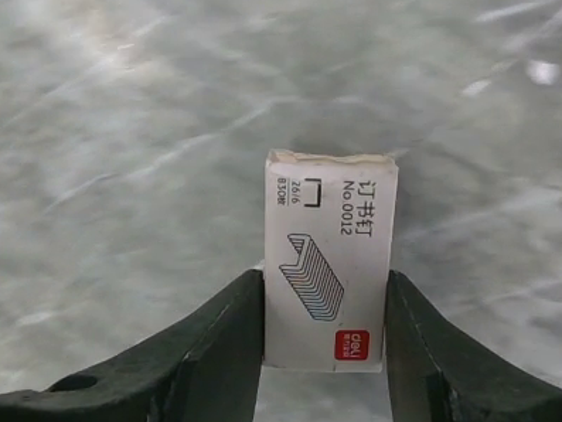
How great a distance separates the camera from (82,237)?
165mm

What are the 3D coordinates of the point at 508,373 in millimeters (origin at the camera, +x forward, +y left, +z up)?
(79, -34, -24)

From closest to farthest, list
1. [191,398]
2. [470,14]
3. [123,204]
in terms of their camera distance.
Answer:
[191,398] → [470,14] → [123,204]

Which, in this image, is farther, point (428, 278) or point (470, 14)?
point (428, 278)

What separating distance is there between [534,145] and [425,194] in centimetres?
3.4

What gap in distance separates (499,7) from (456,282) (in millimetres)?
79

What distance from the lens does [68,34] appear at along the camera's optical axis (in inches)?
5.77

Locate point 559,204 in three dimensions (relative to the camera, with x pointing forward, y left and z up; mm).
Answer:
(156, -82, 2)

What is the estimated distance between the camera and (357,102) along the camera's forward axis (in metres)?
0.149

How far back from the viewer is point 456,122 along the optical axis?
149 mm

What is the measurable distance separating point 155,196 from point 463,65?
9.1 centimetres

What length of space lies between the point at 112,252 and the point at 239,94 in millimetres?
59

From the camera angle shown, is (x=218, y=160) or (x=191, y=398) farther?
(x=218, y=160)

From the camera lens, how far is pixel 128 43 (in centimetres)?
14.7

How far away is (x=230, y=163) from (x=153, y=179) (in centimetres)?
2.2

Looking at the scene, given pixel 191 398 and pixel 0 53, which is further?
pixel 0 53

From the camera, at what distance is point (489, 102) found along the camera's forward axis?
147 mm

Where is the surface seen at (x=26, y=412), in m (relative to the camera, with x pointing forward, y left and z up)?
(0.044, 0.019, -0.015)

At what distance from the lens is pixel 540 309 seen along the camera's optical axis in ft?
0.550

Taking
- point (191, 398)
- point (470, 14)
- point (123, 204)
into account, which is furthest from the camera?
point (123, 204)

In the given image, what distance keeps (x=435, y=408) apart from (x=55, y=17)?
131mm

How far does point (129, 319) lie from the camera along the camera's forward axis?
0.174 meters

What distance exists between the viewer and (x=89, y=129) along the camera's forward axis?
15.5 cm
